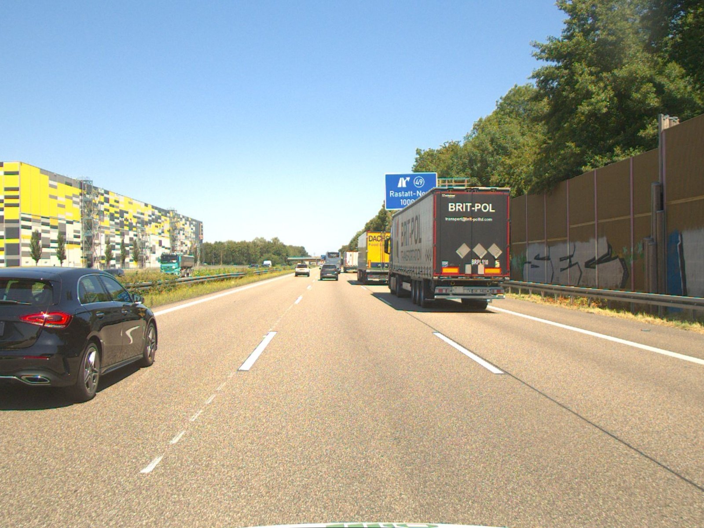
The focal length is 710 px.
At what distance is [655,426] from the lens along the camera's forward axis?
701cm

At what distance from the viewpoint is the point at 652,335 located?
1599cm

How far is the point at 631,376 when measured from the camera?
33.1 ft

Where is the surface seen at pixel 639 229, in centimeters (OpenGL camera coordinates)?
(1211, 139, -3000)

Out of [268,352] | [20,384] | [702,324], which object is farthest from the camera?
[702,324]

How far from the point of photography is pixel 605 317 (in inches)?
872

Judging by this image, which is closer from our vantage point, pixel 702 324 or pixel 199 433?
pixel 199 433

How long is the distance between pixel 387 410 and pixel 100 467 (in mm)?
3205

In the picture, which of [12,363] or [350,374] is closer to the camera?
[12,363]

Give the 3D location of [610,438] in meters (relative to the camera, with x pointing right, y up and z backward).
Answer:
(2.33, -1.50, -6.43)

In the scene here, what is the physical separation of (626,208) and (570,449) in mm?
27482

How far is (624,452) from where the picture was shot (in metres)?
5.96

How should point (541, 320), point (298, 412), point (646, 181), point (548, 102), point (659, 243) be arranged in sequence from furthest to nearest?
1. point (548, 102)
2. point (646, 181)
3. point (659, 243)
4. point (541, 320)
5. point (298, 412)

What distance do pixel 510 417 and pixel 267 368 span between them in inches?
175

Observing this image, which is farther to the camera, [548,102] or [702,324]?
[548,102]

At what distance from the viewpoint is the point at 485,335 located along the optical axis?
1583 centimetres

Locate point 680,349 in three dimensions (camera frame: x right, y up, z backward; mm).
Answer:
(6224, -1538, -13524)

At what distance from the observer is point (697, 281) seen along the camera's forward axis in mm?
22564

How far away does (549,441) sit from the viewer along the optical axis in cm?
634

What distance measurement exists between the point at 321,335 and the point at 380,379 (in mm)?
5955

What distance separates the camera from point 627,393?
884cm

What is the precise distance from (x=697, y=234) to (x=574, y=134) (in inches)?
847

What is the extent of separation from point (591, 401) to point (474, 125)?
231ft
